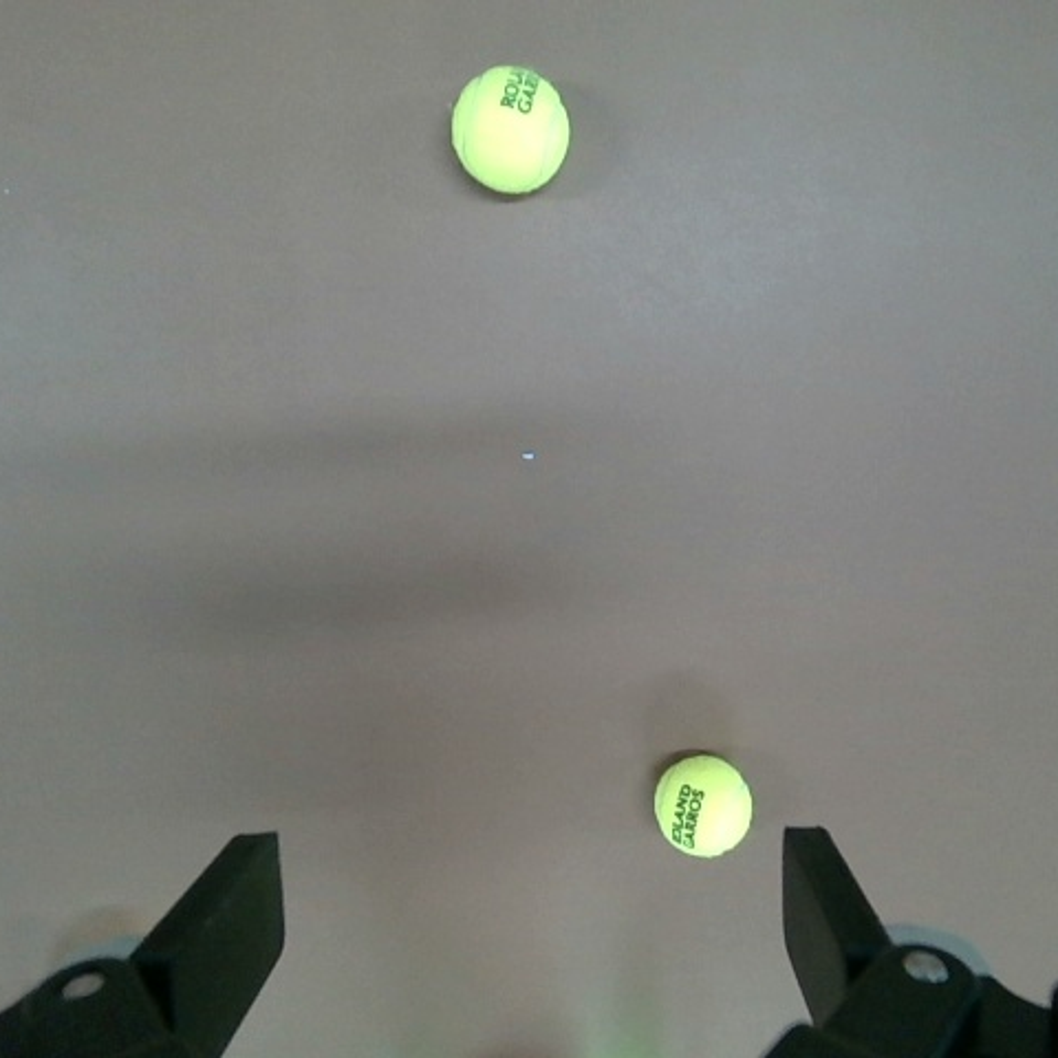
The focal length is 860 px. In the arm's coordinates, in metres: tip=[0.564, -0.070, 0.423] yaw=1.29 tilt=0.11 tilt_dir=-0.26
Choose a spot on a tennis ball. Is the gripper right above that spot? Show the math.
Tennis ball: at (508, 115)
Spot straight below the gripper: (565, 480)
Gap right in the image ≈ -0.028 m
Gap up in the image ≈ 0.218 m
Image right, in the arm's axes = (cos(yaw), sin(yaw)) = (cos(1.29), sin(1.29)) = (0.277, 0.961)
Image up, in the arm's axes = (-sin(yaw), cos(yaw)) = (-0.961, 0.277)
Move = gap right * image right + gap up * image up = -0.028 * (0.277, 0.961) + 0.218 * (-0.961, 0.277) = (-0.217, 0.033) m
Target = tip + move = (0.564, -0.070) + (-0.217, 0.033) = (0.347, -0.037) m
Length of the move = sqrt((-0.217)^2 + 0.033^2) = 0.219 m
Lined up (within 0.02 m)? 0.219 >= 0.02, so no
